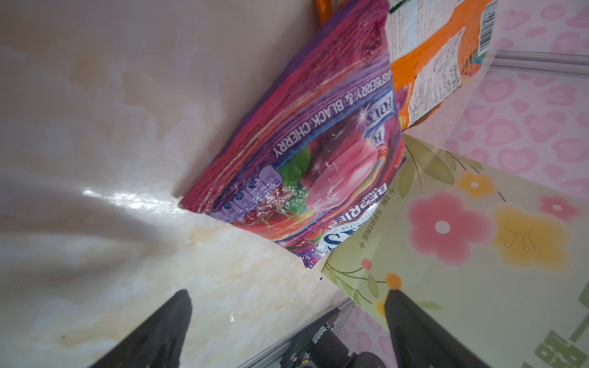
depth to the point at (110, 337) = 10.5 cm.
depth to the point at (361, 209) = 14.7 cm.
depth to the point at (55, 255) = 7.5 cm.
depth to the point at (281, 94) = 9.7 cm.
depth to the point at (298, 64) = 9.8 cm.
